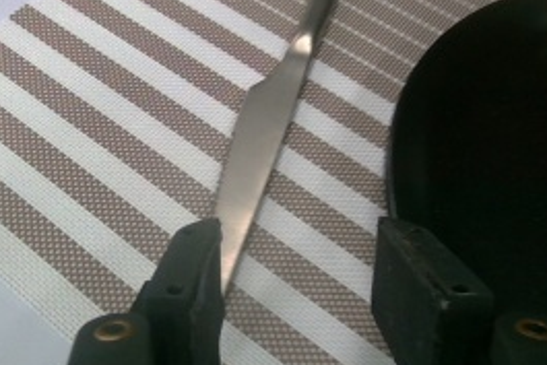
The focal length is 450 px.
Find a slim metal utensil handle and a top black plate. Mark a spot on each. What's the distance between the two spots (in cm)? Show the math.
Slim metal utensil handle: pixel (273, 97), depth ≈ 18.5 cm
Top black plate: pixel (539, 168), depth ≈ 16.8 cm
Gap in the image plane ≈ 10.5 cm
Depth gap = 18.5 - 16.8 = 1.7 cm
Total distance = √(gap in the image plane² + depth gap²) = √(10.5² + 1.7²) = 10.6 cm
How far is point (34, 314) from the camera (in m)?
0.146
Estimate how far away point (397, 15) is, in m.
0.207
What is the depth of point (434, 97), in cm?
16.2
